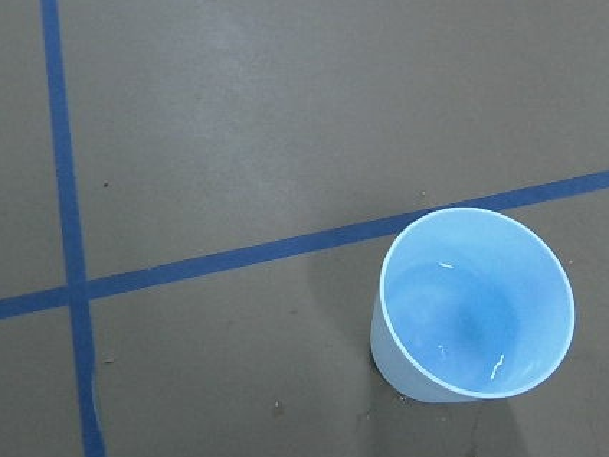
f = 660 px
[request] What's the spatial distance between the surface at [195, 201] and the surface at [153, 206]?
[reply] Approximately 2.3 cm.
[request] I'm wondering how far the surface at [369, 116] is from the surface at [432, 394].
[reply] Approximately 18.0 cm.
[request] In this picture, how far from the camera is the surface at [195, 201]?
[reply] Approximately 36.0 cm.
[request] Of the surface at [432, 394] and the surface at [438, 191], which sits deeper in the scene?
[reply] The surface at [438, 191].
[request] I need to know: is the surface at [422, 56] over 20 cm from the camera? Return a boolean.
[reply] True
